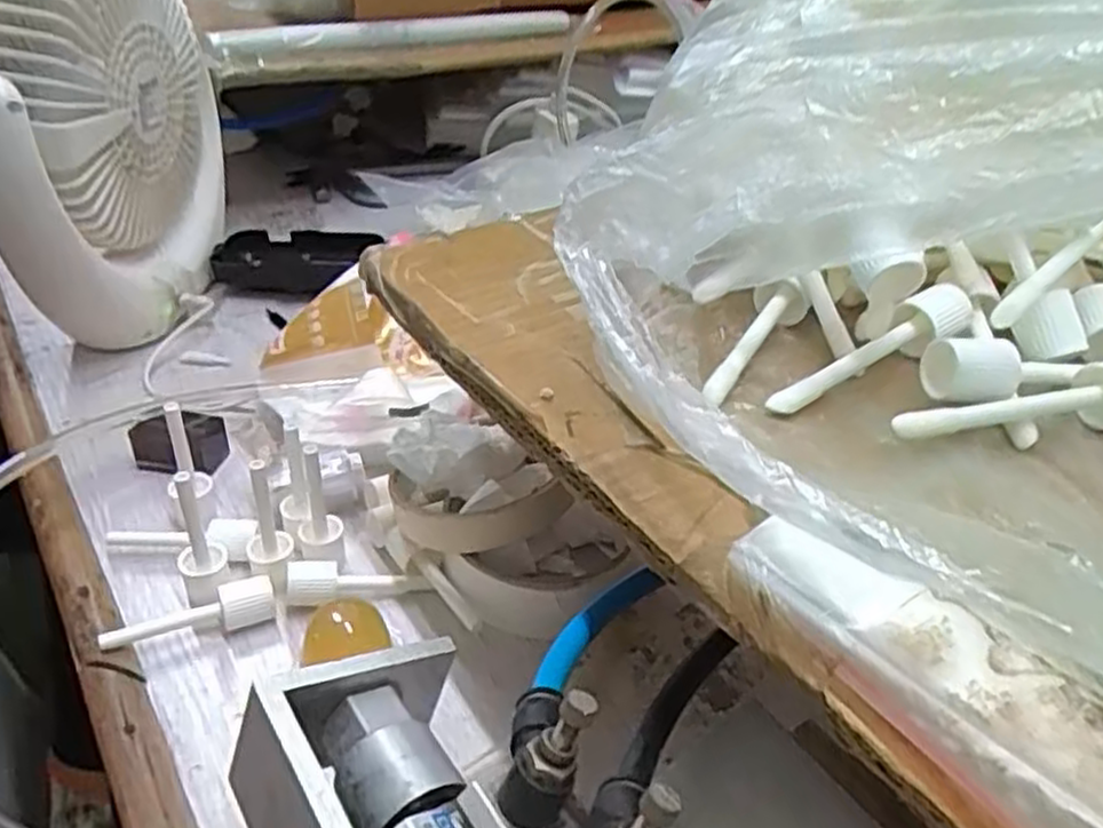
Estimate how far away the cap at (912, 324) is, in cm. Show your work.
Edges: (765, 404), (970, 301)
Real size ≈ 7.1 cm
Size in pixels = sqrt((970 - 765)^2 + (404 - 301)^2) = 229 px
Focal length ≈ 860 px
Distance from the camera = focal length * real size / size in pixels = 860 * 7.1 / 229 = 26.7 cm
